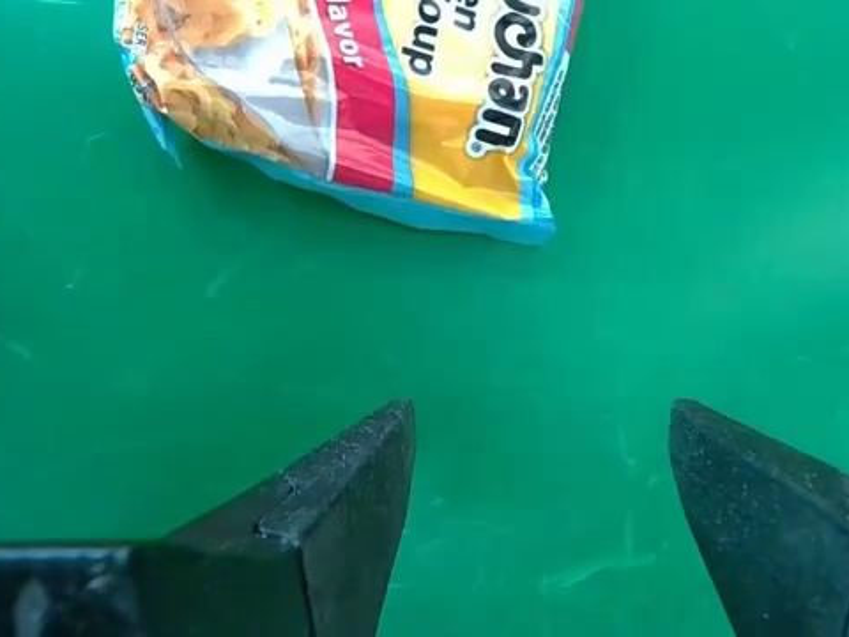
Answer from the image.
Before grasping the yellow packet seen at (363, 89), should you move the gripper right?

No.

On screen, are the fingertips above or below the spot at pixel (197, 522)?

Above.

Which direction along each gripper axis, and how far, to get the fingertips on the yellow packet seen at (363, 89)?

4.2 cm to the left, 6.2 cm up and 5.5 cm forward.

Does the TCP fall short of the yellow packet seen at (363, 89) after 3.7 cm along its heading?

Yes.

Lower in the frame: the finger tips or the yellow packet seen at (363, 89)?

The finger tips.

